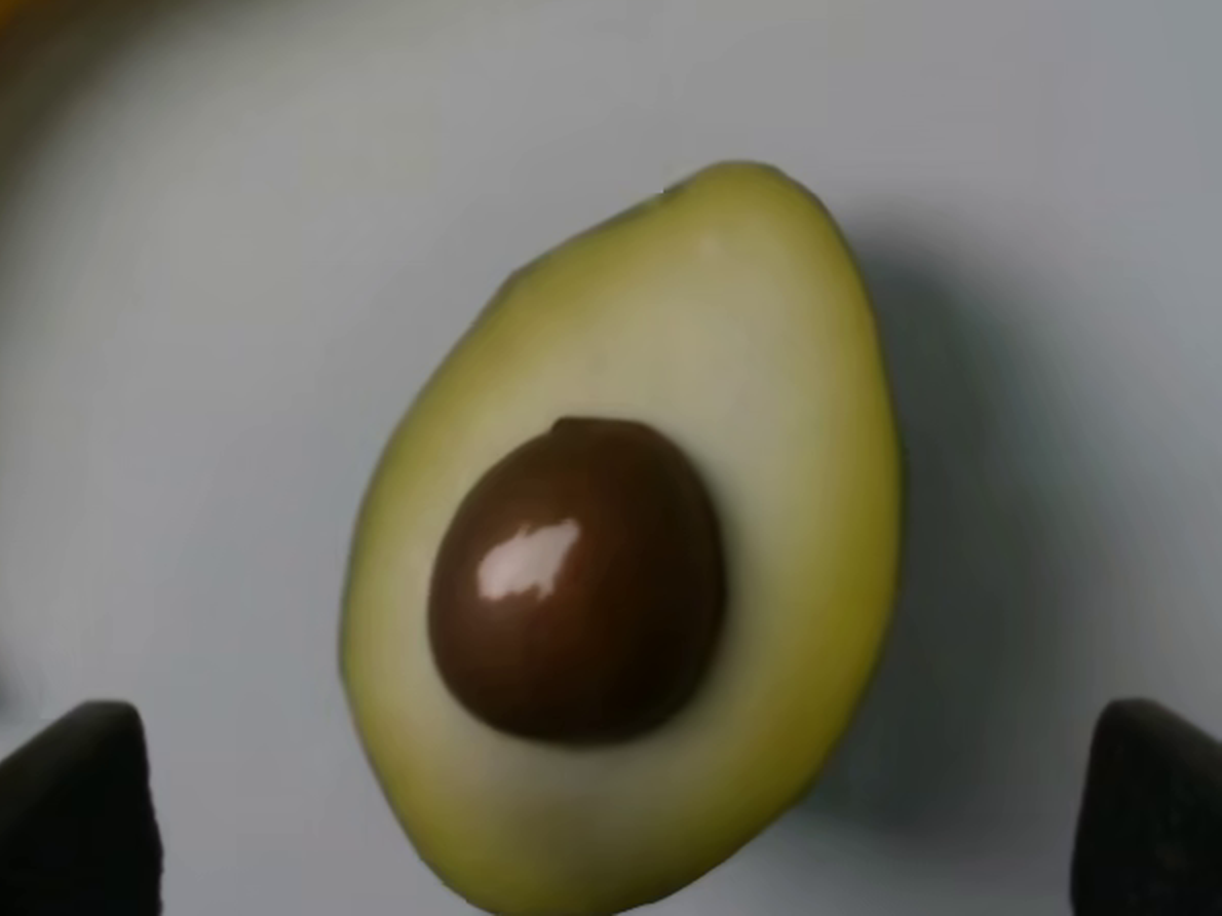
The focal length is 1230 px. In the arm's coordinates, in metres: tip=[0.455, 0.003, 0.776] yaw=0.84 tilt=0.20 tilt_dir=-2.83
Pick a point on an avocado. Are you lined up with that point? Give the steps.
Avocado: at (625, 549)
Spot straight below the gripper: (625, 686)
Gap right in the image ~ -0.001 m
Gap up in the image ~ 0.014 m
Image right, in the arm's axes = (cos(yaw), sin(yaw)) = (cos(0.84), sin(0.84)) = (0.667, 0.745)
Image up, in the arm's axes = (-sin(yaw), cos(yaw)) = (-0.745, 0.667)
Move = gap right * image right + gap up * image up = -0.001 * (0.667, 0.745) + 0.014 * (-0.745, 0.667) = (-0.011, 0.009) m
Target = tip + move = (0.455, 0.003) + (-0.011, 0.009) = (0.444, 0.012) m
Length of the move = sqrt((-0.011)**2 + 0.009**2) = 0.014 m
Lined up (within 0.02 m)? 0.014 < 0.02, so yes
